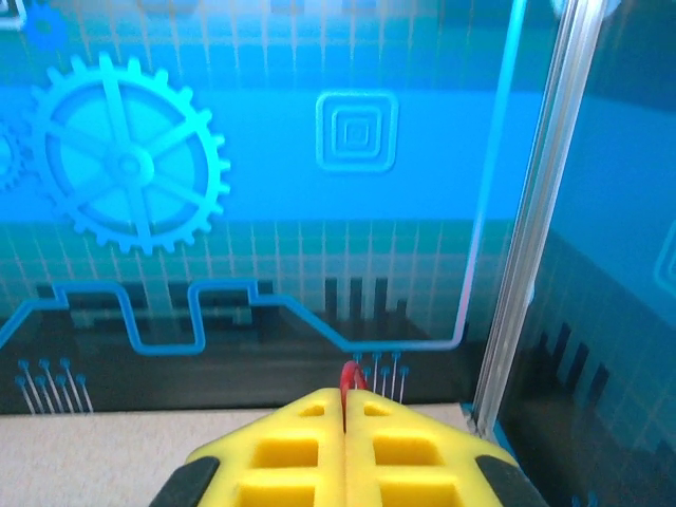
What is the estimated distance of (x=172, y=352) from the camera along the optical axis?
2.461 feet

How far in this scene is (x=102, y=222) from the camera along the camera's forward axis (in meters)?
0.63

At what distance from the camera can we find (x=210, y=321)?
72.5cm

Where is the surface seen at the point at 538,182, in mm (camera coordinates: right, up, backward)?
(290, 110, -600)

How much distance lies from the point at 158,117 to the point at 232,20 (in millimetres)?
163

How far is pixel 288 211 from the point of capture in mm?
637

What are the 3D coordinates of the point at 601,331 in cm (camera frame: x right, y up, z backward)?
(32.7, -9.2, -51.1)

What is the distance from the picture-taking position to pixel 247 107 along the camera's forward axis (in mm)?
563

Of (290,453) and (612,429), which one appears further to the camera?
(612,429)

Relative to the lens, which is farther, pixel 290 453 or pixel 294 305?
pixel 294 305

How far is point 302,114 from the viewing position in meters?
0.57

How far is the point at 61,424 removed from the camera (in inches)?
30.59

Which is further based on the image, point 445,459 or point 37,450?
point 37,450

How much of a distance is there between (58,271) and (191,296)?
0.697ft

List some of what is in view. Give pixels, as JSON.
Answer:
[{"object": "red strand", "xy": [349, 374]}]

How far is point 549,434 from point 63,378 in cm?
84.9

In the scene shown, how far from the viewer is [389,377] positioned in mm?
803

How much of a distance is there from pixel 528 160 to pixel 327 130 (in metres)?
0.30
